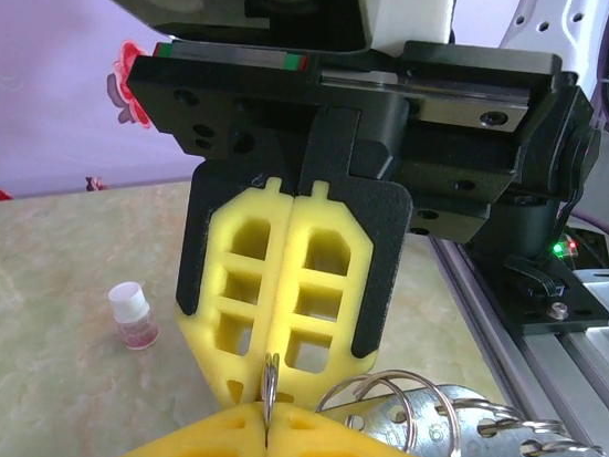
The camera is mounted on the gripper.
Input: If the small white-capped bottle near (137, 326) had to be moved to sit on the centre marker, should it go right or left?
Output: right
Input: For someone being photographed and looking back at this camera, is the small white-capped bottle near (137, 326) on their right or left?
Output: right
